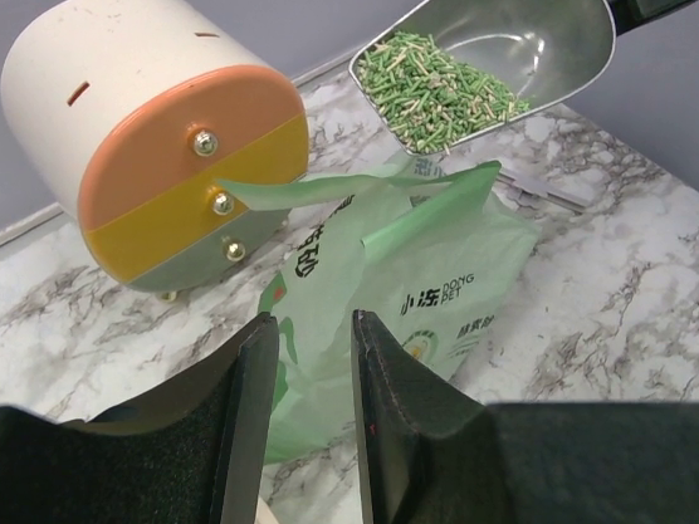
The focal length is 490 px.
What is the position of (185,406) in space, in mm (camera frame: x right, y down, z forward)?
(-26, 23, 77)

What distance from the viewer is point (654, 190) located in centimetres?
65.9

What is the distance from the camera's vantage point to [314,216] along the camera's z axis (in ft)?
2.01

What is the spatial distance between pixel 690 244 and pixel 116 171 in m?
0.65

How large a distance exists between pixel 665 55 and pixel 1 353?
0.86 meters

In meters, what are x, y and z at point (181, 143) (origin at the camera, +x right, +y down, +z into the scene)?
(-0.131, -0.092, 0.381)

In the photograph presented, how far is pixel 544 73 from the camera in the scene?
0.865ft

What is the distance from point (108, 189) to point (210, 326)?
21.0 cm

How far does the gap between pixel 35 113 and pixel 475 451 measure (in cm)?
46.1

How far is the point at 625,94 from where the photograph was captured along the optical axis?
70.3 centimetres

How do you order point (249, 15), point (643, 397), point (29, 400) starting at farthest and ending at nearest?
point (249, 15) → point (643, 397) → point (29, 400)

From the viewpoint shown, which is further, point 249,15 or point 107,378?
point 249,15

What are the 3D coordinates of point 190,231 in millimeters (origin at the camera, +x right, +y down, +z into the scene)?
(-148, -28, 455)

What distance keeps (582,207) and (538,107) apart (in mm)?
450

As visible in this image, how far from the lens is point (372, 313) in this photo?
0.470 ft

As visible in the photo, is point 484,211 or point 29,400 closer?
point 484,211

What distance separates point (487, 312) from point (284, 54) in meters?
0.52

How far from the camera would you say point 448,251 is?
0.976 feet

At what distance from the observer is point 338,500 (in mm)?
448

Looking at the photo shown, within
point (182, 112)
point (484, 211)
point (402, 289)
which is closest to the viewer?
point (402, 289)

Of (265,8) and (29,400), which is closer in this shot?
(29,400)

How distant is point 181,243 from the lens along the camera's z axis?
18.02 inches

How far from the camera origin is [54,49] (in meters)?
0.39
